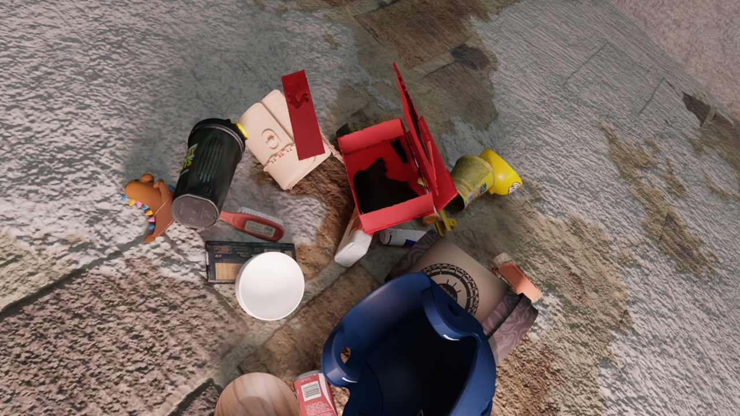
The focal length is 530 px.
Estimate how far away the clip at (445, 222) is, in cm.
111.3
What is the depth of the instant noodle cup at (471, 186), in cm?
115.4
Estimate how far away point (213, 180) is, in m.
0.810
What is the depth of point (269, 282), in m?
0.799
